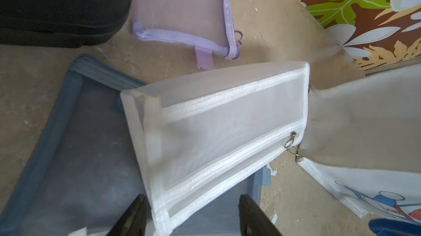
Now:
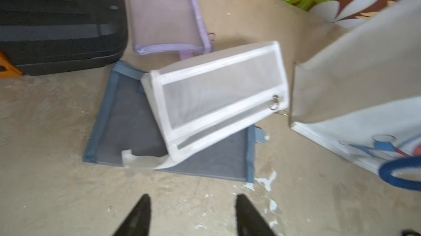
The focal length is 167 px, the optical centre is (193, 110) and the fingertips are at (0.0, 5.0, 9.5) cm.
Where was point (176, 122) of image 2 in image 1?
[172, 178]
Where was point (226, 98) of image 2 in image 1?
[242, 136]
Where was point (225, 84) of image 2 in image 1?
[244, 116]
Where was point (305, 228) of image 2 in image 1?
out of view
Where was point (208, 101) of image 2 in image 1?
[219, 141]
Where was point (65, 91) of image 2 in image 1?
out of view
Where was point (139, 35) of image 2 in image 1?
[142, 8]
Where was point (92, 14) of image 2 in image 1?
out of view
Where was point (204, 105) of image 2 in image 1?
[213, 147]
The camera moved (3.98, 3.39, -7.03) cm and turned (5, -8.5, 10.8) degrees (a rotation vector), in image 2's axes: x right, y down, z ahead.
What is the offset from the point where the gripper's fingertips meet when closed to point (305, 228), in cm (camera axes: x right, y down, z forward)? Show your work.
Match in image 1: out of view, so can't triangulate
Depth ~ 26.0 cm
Right of the camera ~ 17.5 cm
Down from the camera ~ 17.3 cm
From the fingertips = (right, down, depth) - fingertips = (17.5, 17.3, 26.0) - (0.0, 5.0, 9.5) = (17.5, 12.3, 16.5) cm
Between the fingers? no
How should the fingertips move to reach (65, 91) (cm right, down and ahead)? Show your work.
Match in image 1: out of view, so can't triangulate
Depth ~ 18.8 cm
Right of the camera ~ -14.5 cm
Down from the camera ~ -2.0 cm
From the fingertips = (right, down, depth) - fingertips = (-14.5, -2.0, 18.8) - (0.0, 5.0, 9.5) = (-14.5, -7.0, 9.3) cm
Between the fingers? no
